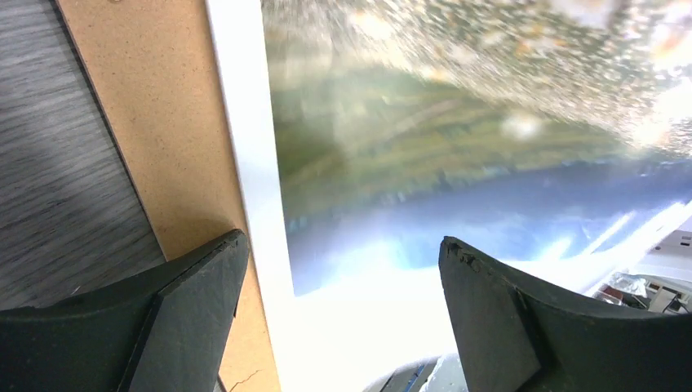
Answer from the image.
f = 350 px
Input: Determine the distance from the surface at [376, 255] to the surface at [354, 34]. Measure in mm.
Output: About 110 mm.
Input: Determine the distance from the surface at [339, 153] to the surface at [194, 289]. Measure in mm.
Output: About 79 mm.
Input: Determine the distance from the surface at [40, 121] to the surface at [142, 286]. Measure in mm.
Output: About 52 mm.
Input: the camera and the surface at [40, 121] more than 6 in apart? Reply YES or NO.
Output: NO.
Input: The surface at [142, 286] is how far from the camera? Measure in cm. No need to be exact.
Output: About 8 cm.
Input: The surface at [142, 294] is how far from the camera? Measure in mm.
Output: About 79 mm.
